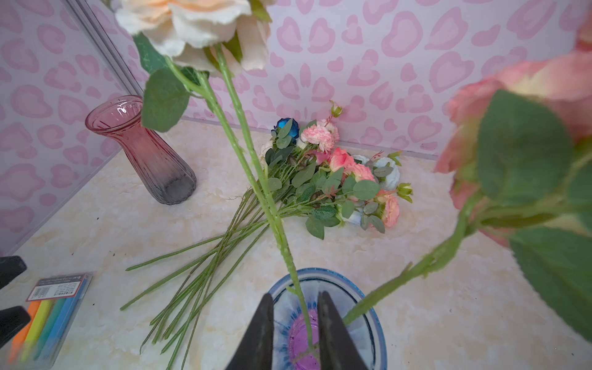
Query: How far back is the surface at (61, 22) relative to the vase @ (378, 333), as seen by the camera? Round it.
Result: 37 cm
Query: distance camera the pink rose @ (529, 92)
Round it.
Result: 7 cm
Query: the depth at the table @ (352, 256)? Round it.
Result: 41 cm
Query: Can you tell me which is farther away, the surface at (322, 80) or the surface at (482, 347)?
Result: The surface at (322, 80)
Query: The surface at (450, 47) and the surface at (168, 14): which one is nearer to the camera?
Result: The surface at (168, 14)
Query: Work out how far the surface at (153, 40) is from the camera's viewpoint. Round it.
Result: 8 cm
Query: How far back from the lens is the surface at (535, 266)? Round it.
Result: 7 cm
Query: What's the distance between the pink rose @ (529, 92) and the table @ (352, 256)? Round it.
Result: 37 cm
